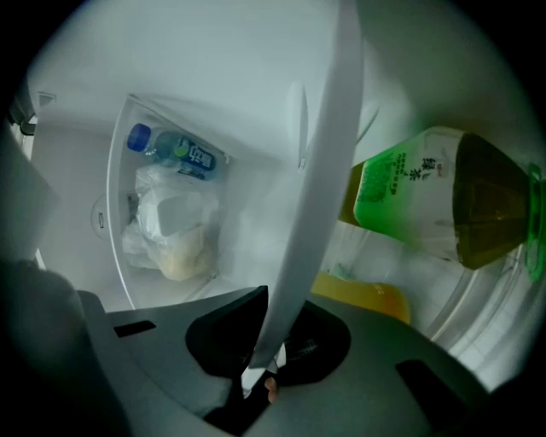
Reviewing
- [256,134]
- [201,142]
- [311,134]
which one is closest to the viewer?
[311,134]

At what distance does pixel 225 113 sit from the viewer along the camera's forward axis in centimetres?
13.0

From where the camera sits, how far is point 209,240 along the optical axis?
346 millimetres

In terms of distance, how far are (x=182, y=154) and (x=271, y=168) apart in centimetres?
20.8

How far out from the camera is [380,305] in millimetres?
100

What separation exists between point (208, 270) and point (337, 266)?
38.0 centimetres

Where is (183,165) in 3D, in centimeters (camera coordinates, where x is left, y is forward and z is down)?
(16.3, 19.8, -10.3)

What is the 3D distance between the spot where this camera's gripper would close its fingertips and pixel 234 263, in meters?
0.317

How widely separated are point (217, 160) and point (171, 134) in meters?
0.136

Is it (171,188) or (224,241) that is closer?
(171,188)

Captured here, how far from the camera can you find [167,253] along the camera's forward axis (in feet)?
0.730

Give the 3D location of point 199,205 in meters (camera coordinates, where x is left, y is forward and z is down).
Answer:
(0.165, 0.266, -0.036)

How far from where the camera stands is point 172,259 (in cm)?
22.7

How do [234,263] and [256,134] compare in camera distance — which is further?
[234,263]

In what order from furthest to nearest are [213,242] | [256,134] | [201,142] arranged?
1. [213,242]
2. [201,142]
3. [256,134]

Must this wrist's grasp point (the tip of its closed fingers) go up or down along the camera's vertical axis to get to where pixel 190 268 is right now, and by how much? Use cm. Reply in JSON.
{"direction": "down", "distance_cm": 6.4}

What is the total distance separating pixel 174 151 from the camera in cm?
16.9

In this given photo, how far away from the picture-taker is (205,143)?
0.739 ft

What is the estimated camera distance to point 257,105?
11.1cm

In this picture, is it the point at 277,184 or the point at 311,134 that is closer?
the point at 311,134

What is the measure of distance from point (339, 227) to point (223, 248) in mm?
345

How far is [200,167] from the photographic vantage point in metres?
0.242

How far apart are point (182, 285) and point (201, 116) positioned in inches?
16.88

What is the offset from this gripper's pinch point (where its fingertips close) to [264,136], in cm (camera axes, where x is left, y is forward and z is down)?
(0.7, 7.7, -18.9)

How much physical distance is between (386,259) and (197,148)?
512 mm

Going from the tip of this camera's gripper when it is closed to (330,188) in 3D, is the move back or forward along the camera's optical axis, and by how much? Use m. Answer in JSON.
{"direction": "back", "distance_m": 0.063}

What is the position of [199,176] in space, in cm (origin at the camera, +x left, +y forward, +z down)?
(16.5, 25.8, -10.1)
